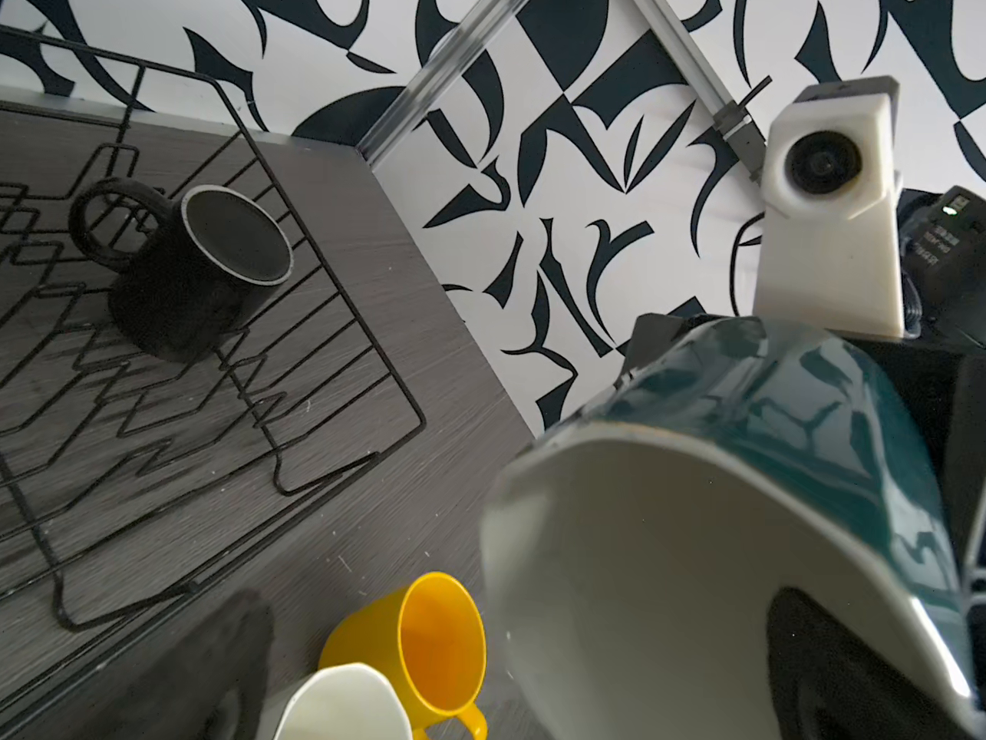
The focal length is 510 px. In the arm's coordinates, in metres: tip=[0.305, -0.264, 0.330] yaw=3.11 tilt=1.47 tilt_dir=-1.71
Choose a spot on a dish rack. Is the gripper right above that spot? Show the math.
Dish rack: at (16, 483)
Spot straight below the gripper: below the picture
Offset right in the picture ~ -0.094 m
Offset up in the picture ~ 0.137 m
Picture right, in the arm's axes = (cos(yaw), sin(yaw)) = (cos(3.11), sin(3.11)) = (-1.000, 0.032)
Picture up, in the arm's axes = (-sin(yaw), cos(yaw)) = (-0.032, -1.000)
Move = offset right * picture right + offset up * picture up = -0.094 * (-1.000, 0.032) + 0.137 * (-0.032, -1.000) = (0.090, -0.140) m
New position = tip + move = (0.305, -0.264) + (0.090, -0.140) = (0.395, -0.404) m
Distance to move = sqrt(0.090**2 + (-0.140)**2) = 0.166 m
Lined up (within 0.02 m)? 0.166 >= 0.02, so no
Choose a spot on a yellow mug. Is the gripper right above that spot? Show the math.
Yellow mug: at (415, 633)
Spot straight below the gripper: below the picture
Offset right in the picture ~ 0.173 m
Offset up in the picture ~ 0.148 m
Picture right, in the arm's axes = (cos(yaw), sin(yaw)) = (cos(3.11), sin(3.11)) = (-1.000, 0.032)
Picture up, in the arm's axes = (-sin(yaw), cos(yaw)) = (-0.032, -1.000)
Move = offset right * picture right + offset up * picture up = 0.173 * (-1.000, 0.032) + 0.148 * (-0.032, -1.000) = (-0.178, -0.142) m
New position = tip + move = (0.305, -0.264) + (-0.178, -0.142) = (0.127, -0.406) m
Distance to move = sqrt((-0.178)**2 + (-0.142)**2) = 0.228 m
Lined up (within 0.02 m)? 0.228 >= 0.02, so no
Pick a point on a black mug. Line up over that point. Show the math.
Black mug: at (211, 262)
Spot straight below the gripper: below the picture
Offset right in the picture ~ -0.090 m
Offset up in the picture ~ 0.244 m
Picture right, in the arm's axes = (cos(yaw), sin(yaw)) = (cos(3.11), sin(3.11)) = (-1.000, 0.032)
Picture up, in the arm's axes = (-sin(yaw), cos(yaw)) = (-0.032, -1.000)
Move = offset right * picture right + offset up * picture up = -0.090 * (-1.000, 0.032) + 0.244 * (-0.032, -1.000) = (0.082, -0.247) m
New position = tip + move = (0.305, -0.264) + (0.082, -0.247) = (0.387, -0.511) m
Distance to move = sqrt(0.082**2 + (-0.247)**2) = 0.260 m
Already lined up (within 0.02 m)? 0.260 >= 0.02, so no
